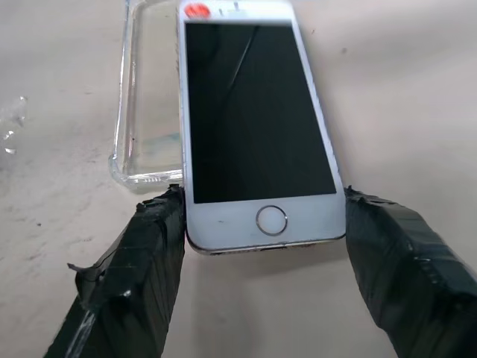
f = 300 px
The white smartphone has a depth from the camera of 10 cm.
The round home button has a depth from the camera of 10 cm.
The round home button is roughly 1 cm across.
